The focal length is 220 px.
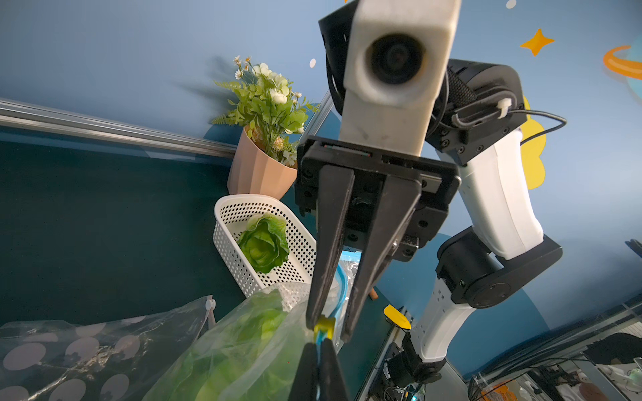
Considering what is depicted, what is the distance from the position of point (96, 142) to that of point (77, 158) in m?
0.048

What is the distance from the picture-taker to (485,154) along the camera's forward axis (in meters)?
0.235

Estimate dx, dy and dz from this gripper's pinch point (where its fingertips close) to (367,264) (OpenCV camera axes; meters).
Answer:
(0.025, -0.029, 0.014)

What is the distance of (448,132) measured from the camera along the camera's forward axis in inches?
8.21

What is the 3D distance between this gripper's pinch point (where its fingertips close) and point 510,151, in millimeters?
276

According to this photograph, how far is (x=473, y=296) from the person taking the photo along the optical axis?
0.322 m

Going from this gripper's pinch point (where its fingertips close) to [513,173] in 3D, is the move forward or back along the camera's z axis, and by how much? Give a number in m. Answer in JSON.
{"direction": "forward", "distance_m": 0.152}

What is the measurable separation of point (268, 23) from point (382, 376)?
0.825 meters

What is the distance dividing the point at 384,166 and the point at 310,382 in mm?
109

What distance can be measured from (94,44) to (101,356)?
1.501 feet

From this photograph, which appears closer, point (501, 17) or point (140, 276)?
point (140, 276)

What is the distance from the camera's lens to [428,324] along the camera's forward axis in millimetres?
436

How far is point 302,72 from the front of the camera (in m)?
0.699

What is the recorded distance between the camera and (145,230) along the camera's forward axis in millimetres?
421

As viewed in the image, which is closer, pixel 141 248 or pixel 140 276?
pixel 140 276

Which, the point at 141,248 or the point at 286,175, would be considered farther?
the point at 286,175

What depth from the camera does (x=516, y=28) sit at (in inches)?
23.42

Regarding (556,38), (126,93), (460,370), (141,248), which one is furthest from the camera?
(460,370)

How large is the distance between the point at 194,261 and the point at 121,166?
265 mm

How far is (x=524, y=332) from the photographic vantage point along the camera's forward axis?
0.675m

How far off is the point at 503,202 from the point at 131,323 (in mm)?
494

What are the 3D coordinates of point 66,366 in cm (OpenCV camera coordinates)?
(-27.0, 14.7, 23.9)

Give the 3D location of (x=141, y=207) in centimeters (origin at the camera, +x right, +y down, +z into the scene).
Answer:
(-35.0, -2.1, 45.0)

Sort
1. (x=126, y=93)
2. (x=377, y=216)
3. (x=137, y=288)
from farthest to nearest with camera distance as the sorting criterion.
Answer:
(x=126, y=93), (x=137, y=288), (x=377, y=216)

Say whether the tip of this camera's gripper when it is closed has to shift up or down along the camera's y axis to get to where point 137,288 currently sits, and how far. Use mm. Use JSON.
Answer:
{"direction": "down", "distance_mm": 52}

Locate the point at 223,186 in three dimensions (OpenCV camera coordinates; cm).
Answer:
(-27.0, -8.6, 64.9)

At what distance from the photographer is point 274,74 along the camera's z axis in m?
0.550
